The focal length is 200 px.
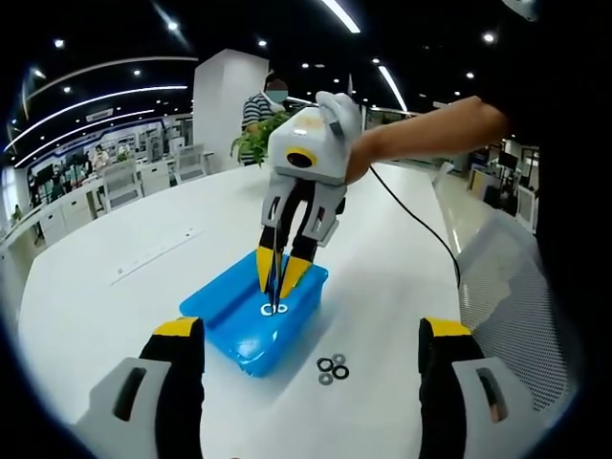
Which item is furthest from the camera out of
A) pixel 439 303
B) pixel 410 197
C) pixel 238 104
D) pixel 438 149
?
pixel 238 104

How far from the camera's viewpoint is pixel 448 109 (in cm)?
19.5

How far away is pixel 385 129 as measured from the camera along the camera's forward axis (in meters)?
0.23

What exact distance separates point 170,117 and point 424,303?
6.16 meters

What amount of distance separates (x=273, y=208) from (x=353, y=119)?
0.12 m

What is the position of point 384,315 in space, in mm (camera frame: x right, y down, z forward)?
(108, 123, 262)

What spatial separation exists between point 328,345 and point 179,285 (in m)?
0.26

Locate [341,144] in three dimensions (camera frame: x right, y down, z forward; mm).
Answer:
(28, -76, 167)

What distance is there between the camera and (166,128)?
3841mm

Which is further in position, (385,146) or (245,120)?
(245,120)

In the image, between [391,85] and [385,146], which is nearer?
[385,146]

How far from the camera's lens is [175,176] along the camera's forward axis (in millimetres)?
2145

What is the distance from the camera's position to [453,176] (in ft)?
17.38

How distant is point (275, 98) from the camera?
134.2cm

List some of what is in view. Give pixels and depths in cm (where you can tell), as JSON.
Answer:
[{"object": "binned washer", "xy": [269, 308]}, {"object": "tweezers", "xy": [274, 277], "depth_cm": 20.3}, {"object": "loose washers", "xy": [328, 364], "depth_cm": 19.5}]

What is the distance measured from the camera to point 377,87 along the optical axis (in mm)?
4058

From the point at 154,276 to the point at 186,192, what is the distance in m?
0.59

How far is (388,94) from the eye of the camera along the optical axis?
4.26m
